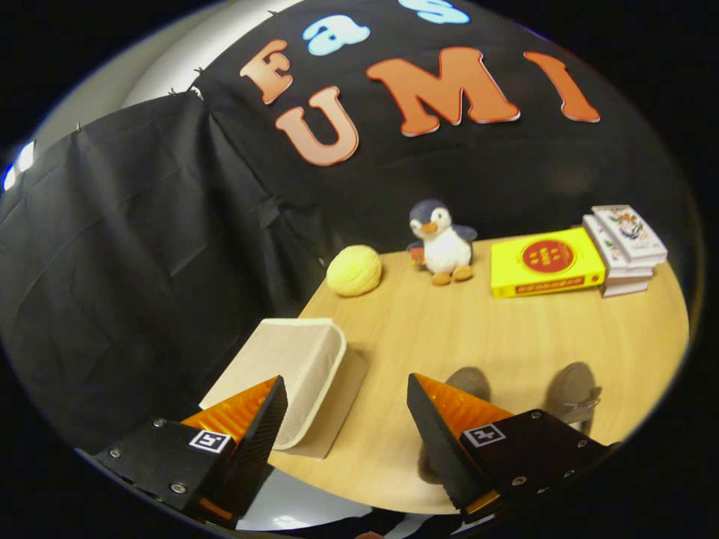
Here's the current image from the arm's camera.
Query: Which half of the photo would a careless crop have to discard to lose the yellow box at (547, 263), left or right?
Result: right
Query: Pulling the yellow box at (547, 263) toward the side edge of the photo it's farthest from: left or right?
Result: left
